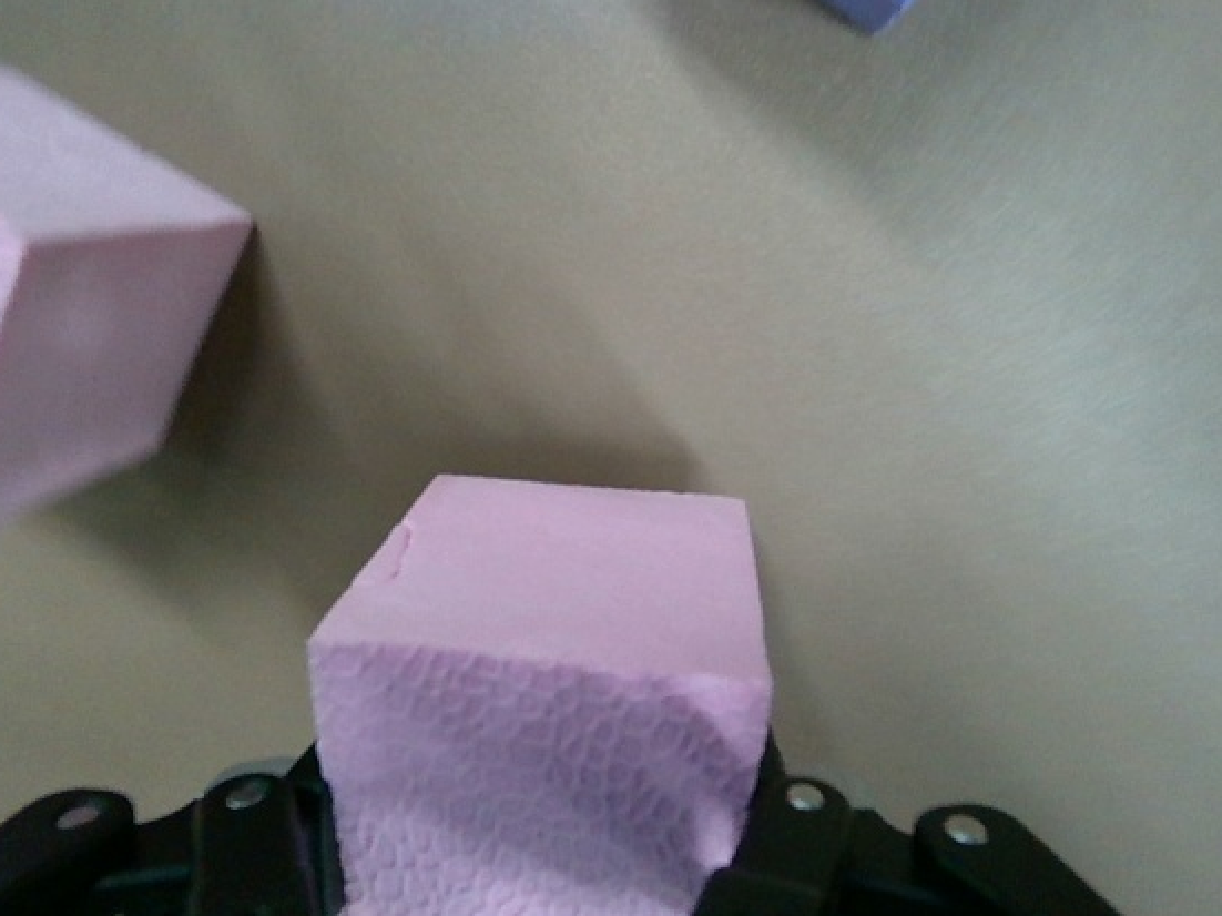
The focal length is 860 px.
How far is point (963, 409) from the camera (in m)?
0.173
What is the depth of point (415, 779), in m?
0.114
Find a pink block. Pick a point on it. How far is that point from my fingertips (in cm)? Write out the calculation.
Where the fingertips would meet: pixel (560, 742), depth ~ 16.4 cm
Pink block: pixel (542, 675), depth ~ 10.8 cm
Ahead = object depth - fingertip depth = 10.8 - 16.4 = -5.6 cm
Right of the fingertips ~ 0.1 cm
Down from the fingertips ~ -3.0 cm
Straight-line distance = sqrt(ahead**2 + right**2 + down**2) = sqrt((-5.6)**2 + 0.1**2 + (-3.0)**2) = 6.4 cm
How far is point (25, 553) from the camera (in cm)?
20.2
